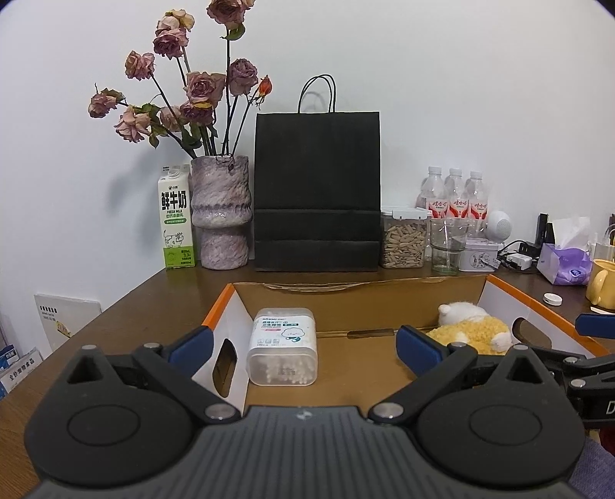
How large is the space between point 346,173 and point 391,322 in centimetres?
32.0

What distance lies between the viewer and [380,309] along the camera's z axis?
1.074ft

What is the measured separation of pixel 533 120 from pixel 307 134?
696 millimetres

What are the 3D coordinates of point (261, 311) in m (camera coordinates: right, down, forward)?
(-0.048, 0.059, 0.304)

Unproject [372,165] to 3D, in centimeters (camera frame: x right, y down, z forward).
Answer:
(12.9, -17.9, 53.0)

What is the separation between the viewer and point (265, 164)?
0.545 metres

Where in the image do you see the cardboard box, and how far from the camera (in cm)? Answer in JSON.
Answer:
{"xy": [358, 294], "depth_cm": 32.2}

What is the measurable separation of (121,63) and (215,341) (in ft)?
2.854

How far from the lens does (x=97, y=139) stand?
0.628 metres

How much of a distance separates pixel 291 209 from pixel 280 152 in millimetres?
116

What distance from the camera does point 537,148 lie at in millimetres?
601

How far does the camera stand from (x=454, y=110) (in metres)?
0.595

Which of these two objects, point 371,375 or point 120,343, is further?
point 120,343

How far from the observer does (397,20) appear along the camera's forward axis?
0.532 metres

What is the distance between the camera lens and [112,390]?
0.184 ft

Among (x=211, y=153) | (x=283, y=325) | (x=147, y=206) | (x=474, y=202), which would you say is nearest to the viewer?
(x=283, y=325)

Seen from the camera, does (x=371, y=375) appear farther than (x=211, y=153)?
No

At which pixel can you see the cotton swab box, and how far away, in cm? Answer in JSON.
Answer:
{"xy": [282, 345], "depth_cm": 24.2}

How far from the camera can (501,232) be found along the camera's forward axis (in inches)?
23.80

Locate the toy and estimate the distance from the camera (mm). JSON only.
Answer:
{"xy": [470, 328], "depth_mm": 229}
